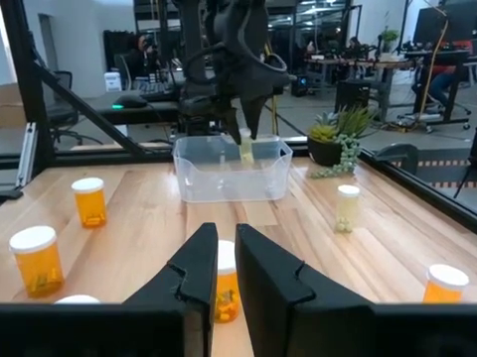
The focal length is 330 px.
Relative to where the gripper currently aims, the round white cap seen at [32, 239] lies 18.2 centimeters to the left and 11.7 centimeters down.
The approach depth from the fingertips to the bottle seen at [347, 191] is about 29.7 centimeters.
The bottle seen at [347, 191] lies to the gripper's right.
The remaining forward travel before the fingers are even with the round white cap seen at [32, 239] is 19.3 centimeters.
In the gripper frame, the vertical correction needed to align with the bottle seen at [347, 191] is 10.6 centimeters down.
